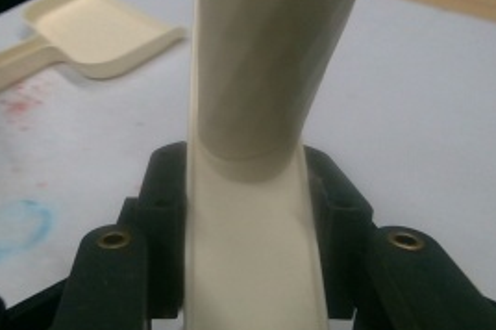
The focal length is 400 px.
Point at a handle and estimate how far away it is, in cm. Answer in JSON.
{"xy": [12, 65], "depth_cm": 36.0}
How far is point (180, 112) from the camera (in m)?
0.314
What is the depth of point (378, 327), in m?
0.069
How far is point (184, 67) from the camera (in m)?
0.353
